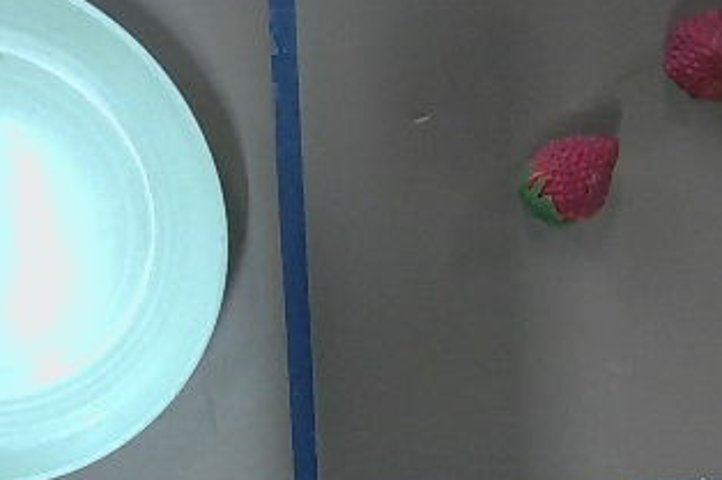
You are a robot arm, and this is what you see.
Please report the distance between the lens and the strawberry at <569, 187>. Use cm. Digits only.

39.2

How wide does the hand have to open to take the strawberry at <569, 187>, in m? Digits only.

0.030

